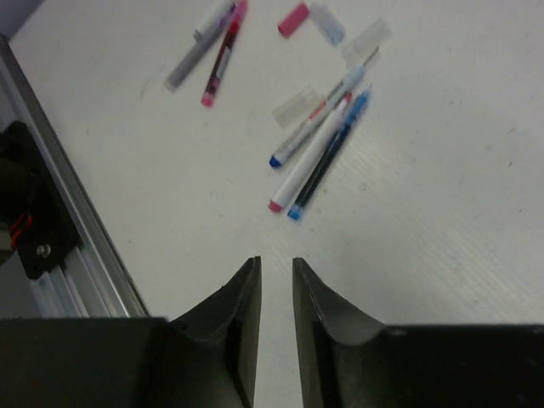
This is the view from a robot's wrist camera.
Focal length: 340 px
For the fingertips to be even with the white-bodied pen at pixel x=310, y=156, the arm must advance 11.8 centimetres.
Measured at the fingertips, my distance to the pink cap at pixel x=299, y=14 is 24.1 centimetres.
Depth-wise, along the approach, the grey pen at pixel x=201, y=47 lies in front of the fingers by 25.0 centimetres.
